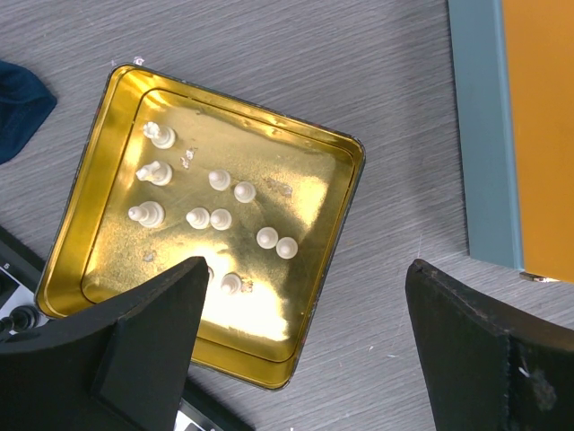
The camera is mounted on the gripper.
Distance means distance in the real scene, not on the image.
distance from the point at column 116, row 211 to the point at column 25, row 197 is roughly 0.07 m
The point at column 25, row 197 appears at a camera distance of 0.31 m.
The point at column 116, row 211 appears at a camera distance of 0.30 m.
